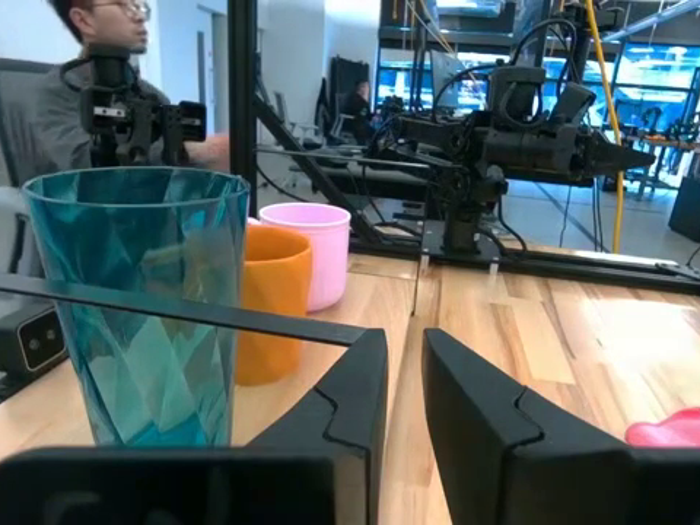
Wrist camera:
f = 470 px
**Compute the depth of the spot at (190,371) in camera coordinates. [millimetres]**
194 millimetres

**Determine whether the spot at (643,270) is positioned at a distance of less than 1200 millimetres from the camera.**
yes

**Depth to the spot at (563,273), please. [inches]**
28.9 inches

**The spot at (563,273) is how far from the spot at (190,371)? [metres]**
0.675 metres

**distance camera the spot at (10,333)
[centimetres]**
38.6 centimetres

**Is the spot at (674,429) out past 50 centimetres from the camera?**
no

